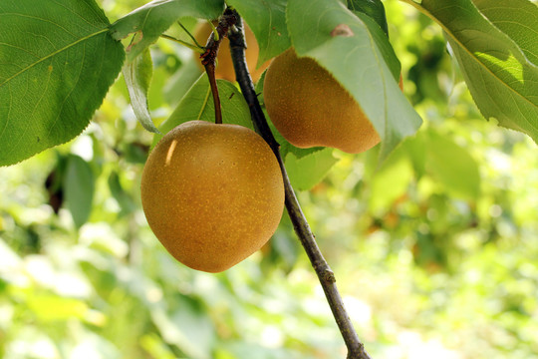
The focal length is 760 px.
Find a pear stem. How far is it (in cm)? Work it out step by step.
Pixel: (212, 56)
Edge pixels: (215, 123), (226, 9)
Apparent size = √((226 - 215)² + (123 - 9)²) = 115 px
True size ≈ 6.3 cm
Depth = focal length · true size / apparent size = 760 · 6.3 / 115 = 41.6 cm
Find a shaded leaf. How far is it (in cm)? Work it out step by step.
Pixel: (140, 88)
Edge pixels: (136, 57), (145, 129)
Apparent size = √((145 - 136)² + (129 - 57)²) = 73 px
True size ≈ 4.0 cm
Depth = focal length · true size / apparent size = 760 · 4.0 / 73 = 41.6 cm
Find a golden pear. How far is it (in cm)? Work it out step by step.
Pixel: (211, 194)
Edge pixels: (201, 121), (221, 270)
Apparent size = √((221 - 201)² + (270 - 121)²) = 150 px
True size ≈ 7.9 cm
Depth = focal length · true size / apparent size = 760 · 7.9 / 150 = 40.0 cm
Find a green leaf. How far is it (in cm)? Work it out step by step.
Pixel: (206, 107)
Edge pixels: (160, 125), (244, 100)
Apparent size = √((244 - 160)² + (125 - 100)²) = 88 px
True size ≈ 5.6 cm
Depth = focal length · true size / apparent size = 760 · 5.6 / 88 = 48.4 cm
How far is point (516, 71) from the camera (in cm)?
40.7
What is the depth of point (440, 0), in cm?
41.1
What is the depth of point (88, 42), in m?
0.424
